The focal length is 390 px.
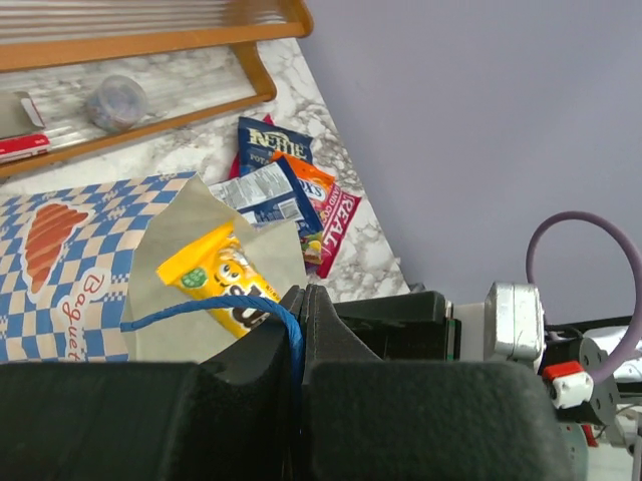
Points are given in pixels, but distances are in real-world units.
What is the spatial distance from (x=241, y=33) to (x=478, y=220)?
579 millimetres

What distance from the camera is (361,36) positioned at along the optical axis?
0.834 metres

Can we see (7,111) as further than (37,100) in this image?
No

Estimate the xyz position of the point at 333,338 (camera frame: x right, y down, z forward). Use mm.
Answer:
(2, 22, 92)

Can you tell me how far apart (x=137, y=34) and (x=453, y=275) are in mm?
757

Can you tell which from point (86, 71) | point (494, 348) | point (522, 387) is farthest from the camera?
point (86, 71)

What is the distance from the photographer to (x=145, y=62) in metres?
0.595

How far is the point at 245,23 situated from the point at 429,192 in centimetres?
50.5

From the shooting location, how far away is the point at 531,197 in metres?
0.747

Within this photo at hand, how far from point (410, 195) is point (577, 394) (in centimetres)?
72.4

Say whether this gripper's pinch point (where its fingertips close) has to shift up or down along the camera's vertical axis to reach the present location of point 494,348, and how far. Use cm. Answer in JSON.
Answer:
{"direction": "down", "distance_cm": 3.7}

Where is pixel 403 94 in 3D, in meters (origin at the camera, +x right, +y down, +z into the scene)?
(0.166, -0.318, 0.824)

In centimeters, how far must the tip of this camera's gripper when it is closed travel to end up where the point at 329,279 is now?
61.0

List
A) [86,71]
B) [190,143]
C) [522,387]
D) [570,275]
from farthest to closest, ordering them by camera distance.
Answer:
[570,275]
[190,143]
[86,71]
[522,387]

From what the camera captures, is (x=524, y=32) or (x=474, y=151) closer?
(x=524, y=32)

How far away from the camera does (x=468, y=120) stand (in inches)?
30.14

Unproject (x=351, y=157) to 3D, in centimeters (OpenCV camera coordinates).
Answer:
(6.4, -21.1, 94.3)

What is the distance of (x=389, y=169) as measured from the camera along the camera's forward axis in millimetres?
903

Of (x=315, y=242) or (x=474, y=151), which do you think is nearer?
(x=315, y=242)

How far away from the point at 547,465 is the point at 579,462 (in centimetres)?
122.8

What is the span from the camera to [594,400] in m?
0.245

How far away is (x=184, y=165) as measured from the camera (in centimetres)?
59.8

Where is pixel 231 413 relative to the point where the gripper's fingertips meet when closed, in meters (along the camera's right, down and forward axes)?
(-0.003, 0.000, -0.105)

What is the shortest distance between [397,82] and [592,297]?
575 millimetres

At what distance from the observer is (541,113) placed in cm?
68.8

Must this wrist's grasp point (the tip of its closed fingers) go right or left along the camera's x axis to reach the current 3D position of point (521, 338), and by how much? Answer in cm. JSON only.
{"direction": "right", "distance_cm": 11.0}

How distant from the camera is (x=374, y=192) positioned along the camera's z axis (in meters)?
0.946
